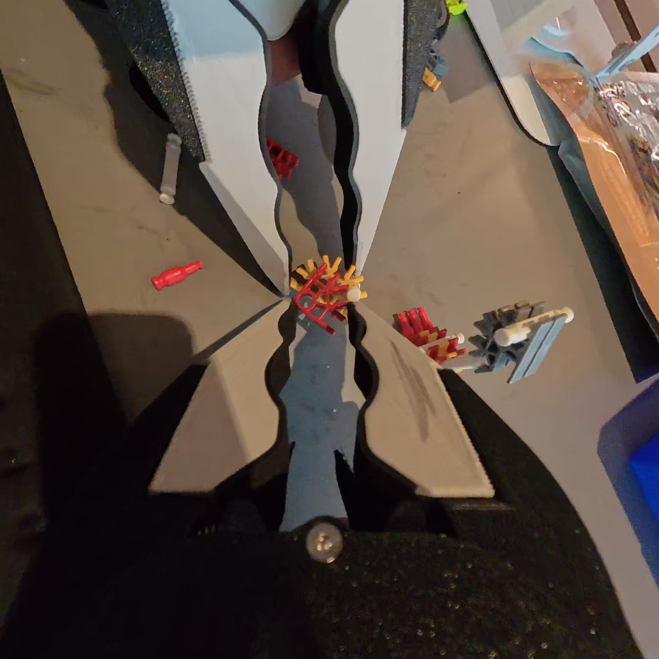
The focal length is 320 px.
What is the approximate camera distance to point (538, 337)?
109 mm

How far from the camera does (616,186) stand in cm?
22.9

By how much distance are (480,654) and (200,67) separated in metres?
0.140

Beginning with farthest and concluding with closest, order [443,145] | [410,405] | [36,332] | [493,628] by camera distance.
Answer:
[443,145], [36,332], [410,405], [493,628]

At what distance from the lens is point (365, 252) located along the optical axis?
14.8 cm

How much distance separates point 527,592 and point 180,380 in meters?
0.086

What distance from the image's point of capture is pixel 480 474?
0.215ft

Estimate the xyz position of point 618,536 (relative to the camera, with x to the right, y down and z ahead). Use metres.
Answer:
(0.177, 0.127, 0.194)

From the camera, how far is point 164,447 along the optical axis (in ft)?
0.229

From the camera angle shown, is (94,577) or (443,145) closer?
(94,577)

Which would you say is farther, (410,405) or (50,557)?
(410,405)

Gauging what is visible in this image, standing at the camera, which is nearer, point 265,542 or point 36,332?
point 265,542

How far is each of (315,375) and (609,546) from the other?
0.209 m

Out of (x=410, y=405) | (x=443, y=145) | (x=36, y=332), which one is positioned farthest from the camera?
(x=443, y=145)

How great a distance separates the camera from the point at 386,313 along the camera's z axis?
6.87 inches

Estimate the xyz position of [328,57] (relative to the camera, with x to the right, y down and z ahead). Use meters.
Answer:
(0.000, -0.086, 0.104)

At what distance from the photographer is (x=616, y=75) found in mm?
287

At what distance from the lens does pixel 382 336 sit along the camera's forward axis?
109mm

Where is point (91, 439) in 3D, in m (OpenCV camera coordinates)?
(-0.082, 0.038, 0.109)

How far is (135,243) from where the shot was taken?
14.1 centimetres

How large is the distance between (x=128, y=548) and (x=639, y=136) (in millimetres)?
429

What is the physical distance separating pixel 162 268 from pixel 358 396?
109 mm
